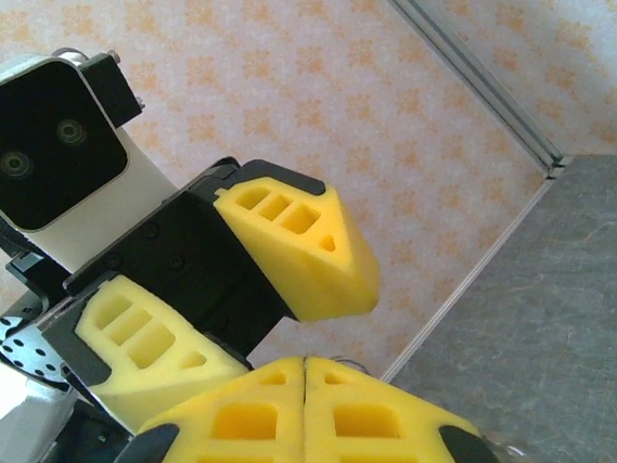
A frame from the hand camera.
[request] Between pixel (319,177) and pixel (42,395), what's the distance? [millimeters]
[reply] approximately 536mm
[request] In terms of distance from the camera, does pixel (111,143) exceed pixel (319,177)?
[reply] no
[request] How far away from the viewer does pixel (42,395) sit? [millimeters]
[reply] approximately 338mm
